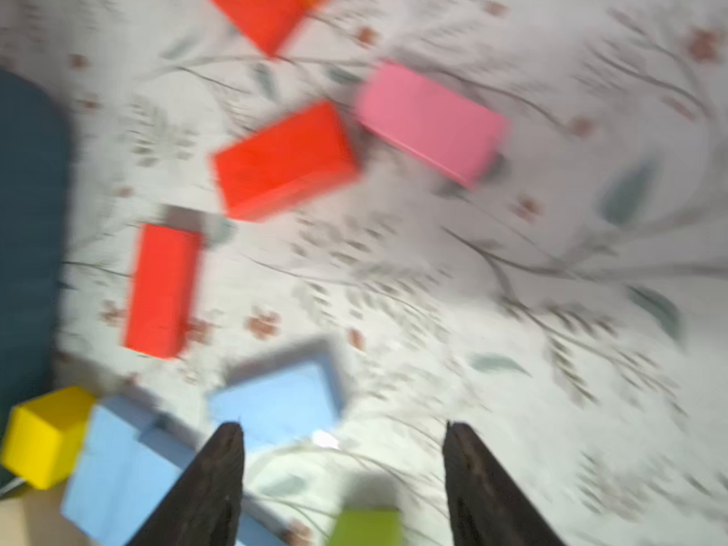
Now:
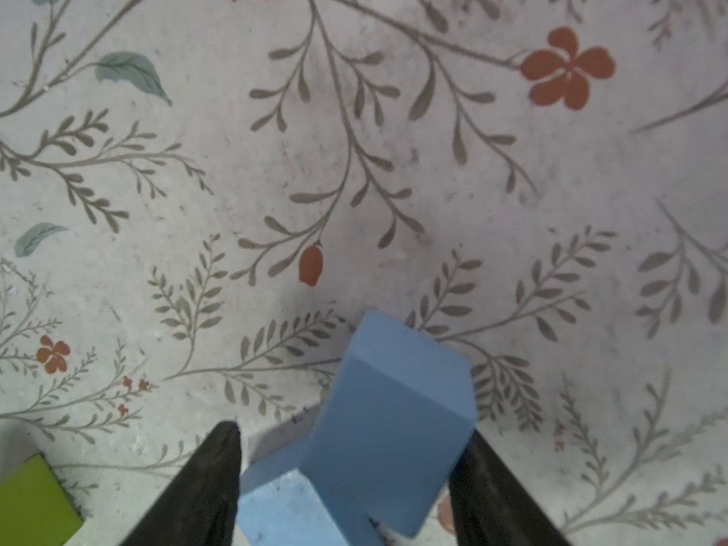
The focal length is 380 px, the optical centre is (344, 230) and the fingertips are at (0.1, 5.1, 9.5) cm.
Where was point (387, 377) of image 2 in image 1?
out of view
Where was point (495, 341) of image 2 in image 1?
out of view
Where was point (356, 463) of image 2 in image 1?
out of view
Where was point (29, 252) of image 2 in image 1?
[482, 370]
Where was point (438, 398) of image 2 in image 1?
out of view
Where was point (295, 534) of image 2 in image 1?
out of view
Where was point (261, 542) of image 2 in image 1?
out of view
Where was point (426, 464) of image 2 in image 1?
out of view
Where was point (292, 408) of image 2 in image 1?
out of view
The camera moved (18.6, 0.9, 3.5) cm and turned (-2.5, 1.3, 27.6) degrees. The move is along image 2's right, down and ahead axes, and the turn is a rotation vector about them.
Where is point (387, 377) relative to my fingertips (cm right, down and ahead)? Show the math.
In image 1: out of view, so can't triangulate
Depth ~ 8.2 cm
Right of the camera ~ 1.0 cm
Down from the camera ~ 3.0 cm
From the fingertips = (right, down, depth) - fingertips = (1.0, 3.0, 8.2) - (0.1, 5.1, 9.5) = (0.9, -2.1, -1.3) cm
Would the fingertips close on that exact spot? no
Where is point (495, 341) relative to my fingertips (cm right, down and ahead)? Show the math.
In image 1: out of view, so can't triangulate
Depth ~ 10.3 cm
Right of the camera ~ 4.1 cm
Down from the camera ~ 2.8 cm
From the fingertips = (right, down, depth) - fingertips = (4.1, 2.8, 10.3) - (0.1, 5.1, 9.5) = (4.0, -2.3, 0.8) cm
Would the fingertips close on that exact spot? no
